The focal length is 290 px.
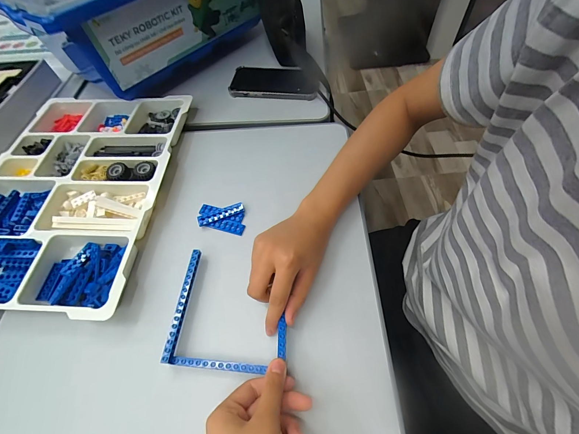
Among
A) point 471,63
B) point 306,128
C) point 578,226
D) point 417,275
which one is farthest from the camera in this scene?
point 306,128

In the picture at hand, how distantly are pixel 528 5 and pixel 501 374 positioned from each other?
1.123 ft

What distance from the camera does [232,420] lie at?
230mm

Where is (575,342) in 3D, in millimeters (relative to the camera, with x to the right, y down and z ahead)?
(213, 93, 206)

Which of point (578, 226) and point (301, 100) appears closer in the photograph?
point (578, 226)

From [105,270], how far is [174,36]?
1.316 ft

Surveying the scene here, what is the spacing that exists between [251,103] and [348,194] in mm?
288

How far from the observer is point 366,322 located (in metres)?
0.331

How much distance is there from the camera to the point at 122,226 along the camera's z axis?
1.255 ft

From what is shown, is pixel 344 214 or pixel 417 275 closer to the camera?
pixel 344 214

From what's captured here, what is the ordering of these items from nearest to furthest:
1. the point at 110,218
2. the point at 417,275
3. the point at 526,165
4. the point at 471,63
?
1. the point at 526,165
2. the point at 471,63
3. the point at 110,218
4. the point at 417,275

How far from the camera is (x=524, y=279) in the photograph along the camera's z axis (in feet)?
0.809

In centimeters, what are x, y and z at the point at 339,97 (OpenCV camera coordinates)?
(26.5, -62.4, 149.4)

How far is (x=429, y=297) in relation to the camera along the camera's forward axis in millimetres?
403

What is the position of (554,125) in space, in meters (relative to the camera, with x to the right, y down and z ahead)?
(0.207, -0.071, 0.218)

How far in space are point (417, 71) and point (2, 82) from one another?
1594mm

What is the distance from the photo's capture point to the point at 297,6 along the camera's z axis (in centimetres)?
55.2

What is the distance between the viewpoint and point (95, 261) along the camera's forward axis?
14.01 inches

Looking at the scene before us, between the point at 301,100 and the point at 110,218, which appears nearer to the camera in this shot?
the point at 110,218

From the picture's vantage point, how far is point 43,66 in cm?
56.5

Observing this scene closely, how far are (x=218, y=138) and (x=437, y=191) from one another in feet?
3.157

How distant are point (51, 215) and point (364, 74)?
4.885ft

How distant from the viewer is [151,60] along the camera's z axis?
48.7 cm
